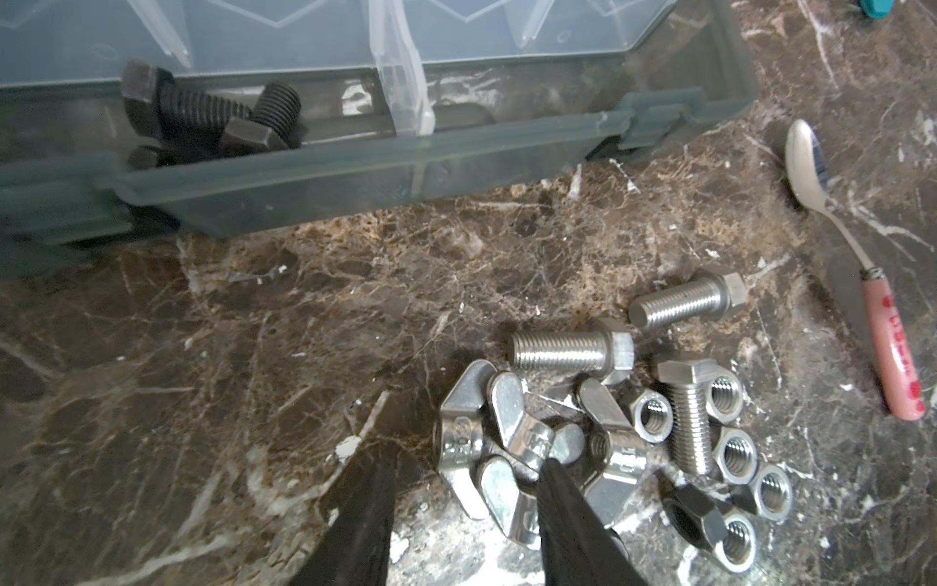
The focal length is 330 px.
The grey organizer box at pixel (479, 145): lateral and vertical shift needed to align the TCP (centimeters)? Count right and up as positive.
Answer:
[+0.6, +8.0]
What planar nudge makes the fingers point straight at the silver screw at pixel (714, 296) (centimeters)? Count right and up as positive.
Answer:
[+12.1, +1.6]
Is the gripper going to be short of the grey organizer box even after moving 4 cm in the direction it points? Reply YES or NO.
Answer:
YES
